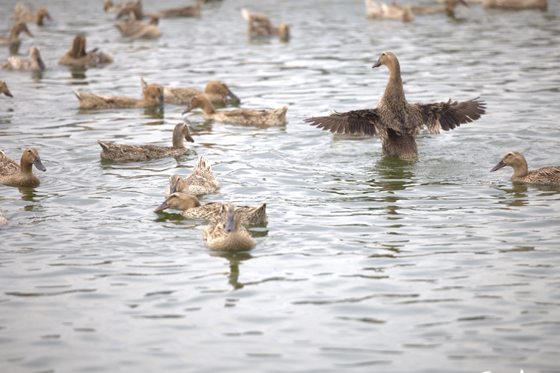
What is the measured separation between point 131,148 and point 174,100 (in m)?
4.79

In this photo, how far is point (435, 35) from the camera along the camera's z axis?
78.6 feet

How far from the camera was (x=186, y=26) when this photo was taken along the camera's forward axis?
88.7 ft

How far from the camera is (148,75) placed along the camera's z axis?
1919 cm

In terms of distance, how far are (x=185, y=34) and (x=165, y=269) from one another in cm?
1853

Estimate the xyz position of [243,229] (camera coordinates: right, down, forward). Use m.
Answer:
(-0.43, 0.51, 8.72)

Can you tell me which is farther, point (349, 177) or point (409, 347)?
point (349, 177)

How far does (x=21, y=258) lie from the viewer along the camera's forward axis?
833 centimetres

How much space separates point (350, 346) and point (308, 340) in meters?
0.39

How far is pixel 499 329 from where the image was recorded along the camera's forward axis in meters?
6.60

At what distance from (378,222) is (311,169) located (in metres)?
2.74

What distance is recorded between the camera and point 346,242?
8.70 metres

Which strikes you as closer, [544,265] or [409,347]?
[409,347]

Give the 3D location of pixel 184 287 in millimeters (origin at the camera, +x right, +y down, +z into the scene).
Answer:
(-988, 1051, 7538)

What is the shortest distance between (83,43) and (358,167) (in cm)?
1116

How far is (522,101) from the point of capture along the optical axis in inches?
610

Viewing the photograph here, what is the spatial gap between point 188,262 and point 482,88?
35.3 ft

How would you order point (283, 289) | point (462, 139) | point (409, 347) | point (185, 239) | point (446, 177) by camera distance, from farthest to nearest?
point (462, 139) > point (446, 177) > point (185, 239) > point (283, 289) > point (409, 347)

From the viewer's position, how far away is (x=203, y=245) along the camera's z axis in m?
8.74

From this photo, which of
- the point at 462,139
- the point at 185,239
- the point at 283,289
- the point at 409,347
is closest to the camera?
the point at 409,347

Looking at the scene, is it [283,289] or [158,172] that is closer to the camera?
[283,289]

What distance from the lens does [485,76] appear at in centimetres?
1787

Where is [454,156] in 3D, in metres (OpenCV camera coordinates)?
(3.01, -0.52, 12.49)
